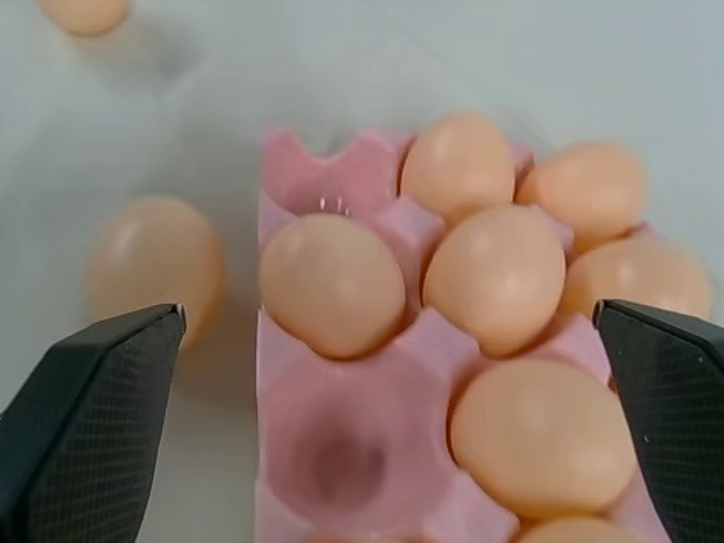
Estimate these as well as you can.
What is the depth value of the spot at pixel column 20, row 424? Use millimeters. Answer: About 64 mm
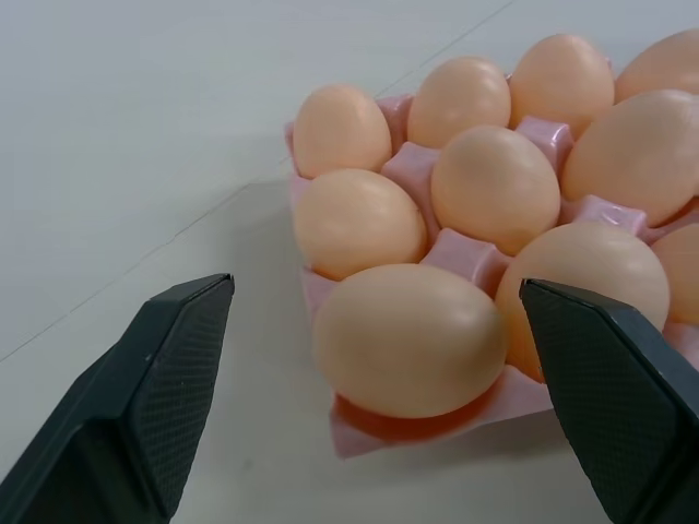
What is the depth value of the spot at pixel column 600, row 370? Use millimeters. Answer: About 70 mm
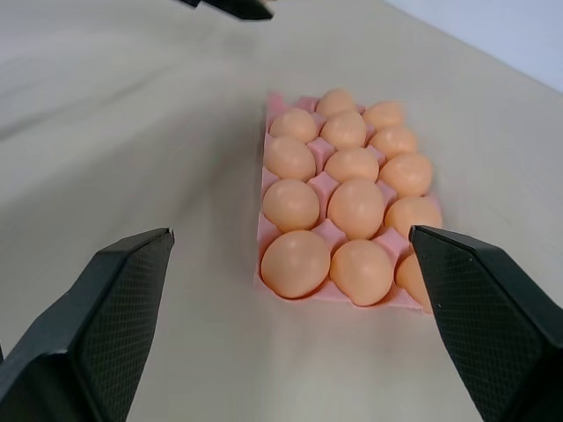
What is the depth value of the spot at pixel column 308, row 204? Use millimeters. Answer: About 252 mm
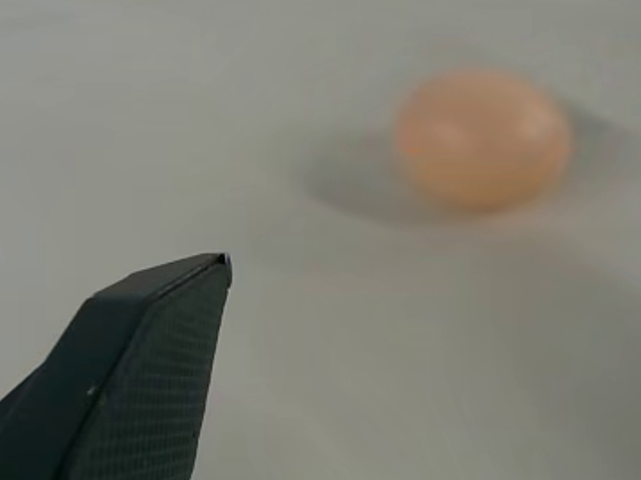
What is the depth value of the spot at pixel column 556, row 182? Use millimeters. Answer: About 202 mm
